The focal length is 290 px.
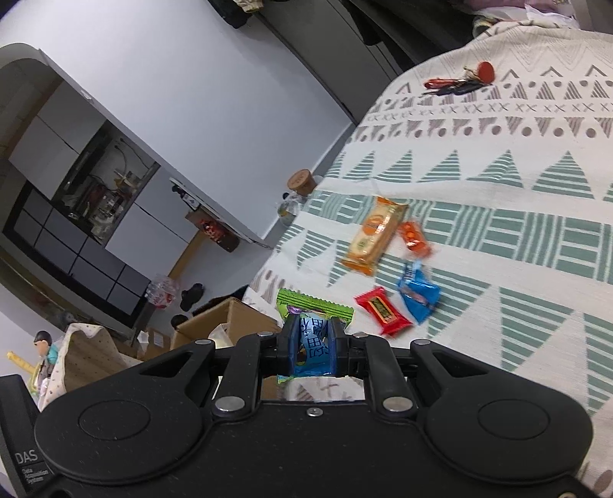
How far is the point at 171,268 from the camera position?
2.302 m

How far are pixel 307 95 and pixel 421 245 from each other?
1.412m

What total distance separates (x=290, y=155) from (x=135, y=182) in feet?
4.922

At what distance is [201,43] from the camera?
1023 millimetres

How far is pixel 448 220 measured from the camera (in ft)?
0.941

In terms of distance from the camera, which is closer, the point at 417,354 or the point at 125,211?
the point at 417,354

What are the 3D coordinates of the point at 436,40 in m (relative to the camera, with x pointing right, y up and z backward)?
(0.271, 0.468, -0.462)

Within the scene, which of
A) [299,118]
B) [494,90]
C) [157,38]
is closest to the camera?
[494,90]

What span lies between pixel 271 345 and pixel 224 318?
275 millimetres

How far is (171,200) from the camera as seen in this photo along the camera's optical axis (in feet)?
7.158

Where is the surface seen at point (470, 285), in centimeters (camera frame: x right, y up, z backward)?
(14.0, -3.0, -22.7)

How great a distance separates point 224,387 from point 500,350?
0.668 ft

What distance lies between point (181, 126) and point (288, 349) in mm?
1310

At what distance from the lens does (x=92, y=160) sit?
1930mm

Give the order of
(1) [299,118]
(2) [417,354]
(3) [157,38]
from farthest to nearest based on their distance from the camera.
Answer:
(1) [299,118] > (3) [157,38] > (2) [417,354]

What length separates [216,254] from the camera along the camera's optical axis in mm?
1942

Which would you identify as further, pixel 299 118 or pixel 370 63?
pixel 299 118

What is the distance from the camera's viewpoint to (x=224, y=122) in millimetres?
1208

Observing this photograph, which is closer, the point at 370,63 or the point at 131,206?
the point at 370,63

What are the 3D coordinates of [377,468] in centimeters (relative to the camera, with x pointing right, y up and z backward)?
(1.1, -3.7, -3.8)

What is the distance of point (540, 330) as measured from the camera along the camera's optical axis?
0.516 feet

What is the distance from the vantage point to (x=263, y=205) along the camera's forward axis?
1.416m

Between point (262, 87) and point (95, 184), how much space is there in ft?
6.517
